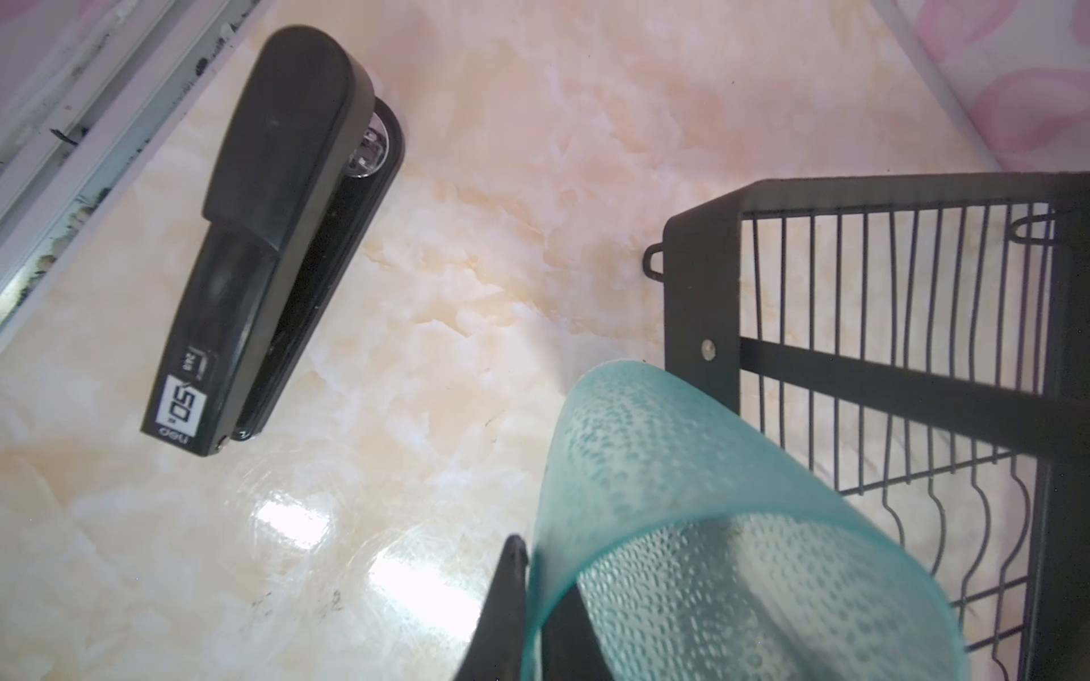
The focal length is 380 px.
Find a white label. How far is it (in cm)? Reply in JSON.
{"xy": [183, 400], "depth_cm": 13.5}
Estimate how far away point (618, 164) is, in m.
0.20
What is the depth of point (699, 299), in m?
0.16
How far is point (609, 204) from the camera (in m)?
0.20
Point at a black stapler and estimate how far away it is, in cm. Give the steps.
Position in the image: (312, 150)
Opposite edges: (178, 446), (352, 59)
Span in pixels = sqrt((352 - 178)^2 + (446 - 59)^2) = 424 px
Actual span: about 14.1 cm
Distance from the camera = focal length * actual span / span in pixels = 380 * 14.1 / 424 = 12.6 cm
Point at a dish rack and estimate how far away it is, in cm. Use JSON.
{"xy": [876, 313], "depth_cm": 22.2}
